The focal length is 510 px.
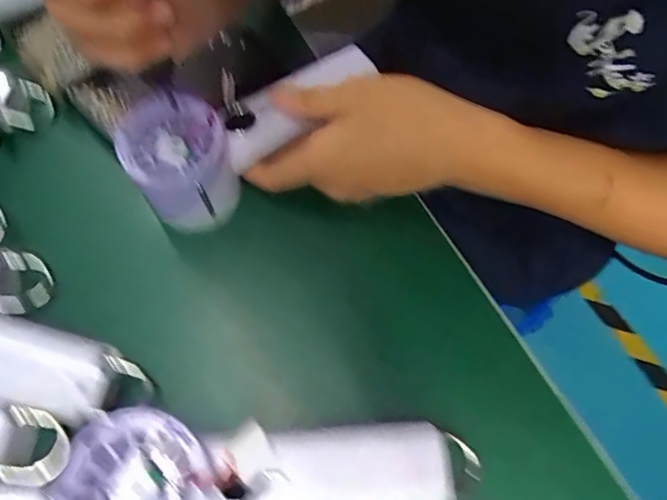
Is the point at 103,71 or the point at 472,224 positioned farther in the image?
the point at 472,224

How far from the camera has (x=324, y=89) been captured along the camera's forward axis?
0.311 metres

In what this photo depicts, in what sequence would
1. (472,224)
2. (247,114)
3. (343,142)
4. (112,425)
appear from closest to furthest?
1. (112,425)
2. (343,142)
3. (247,114)
4. (472,224)

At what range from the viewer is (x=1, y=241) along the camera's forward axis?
0.325m

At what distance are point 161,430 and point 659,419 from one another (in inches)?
40.11

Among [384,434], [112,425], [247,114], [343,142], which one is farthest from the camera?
[247,114]

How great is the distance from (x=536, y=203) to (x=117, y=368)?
27.2 centimetres

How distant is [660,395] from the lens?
968mm

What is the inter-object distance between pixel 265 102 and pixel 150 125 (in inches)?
2.90

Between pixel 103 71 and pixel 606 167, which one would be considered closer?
pixel 606 167

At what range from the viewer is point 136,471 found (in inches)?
9.26

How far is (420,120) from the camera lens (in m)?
0.298

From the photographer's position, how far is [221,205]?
0.336 metres

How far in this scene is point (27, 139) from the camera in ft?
1.235

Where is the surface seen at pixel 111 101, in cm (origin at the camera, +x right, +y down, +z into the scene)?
(-16.7, -11.2, 38.5)

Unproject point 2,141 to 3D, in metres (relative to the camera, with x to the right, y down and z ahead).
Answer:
(-0.236, -0.078, 0.364)

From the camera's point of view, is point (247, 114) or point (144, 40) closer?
point (144, 40)

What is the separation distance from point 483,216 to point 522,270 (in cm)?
6.7

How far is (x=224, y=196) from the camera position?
0.334 meters

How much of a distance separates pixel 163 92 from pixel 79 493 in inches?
8.86

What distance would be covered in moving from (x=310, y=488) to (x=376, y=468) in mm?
35

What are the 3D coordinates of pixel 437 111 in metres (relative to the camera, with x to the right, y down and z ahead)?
(0.060, -0.080, 0.295)

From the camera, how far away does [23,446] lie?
0.905 feet
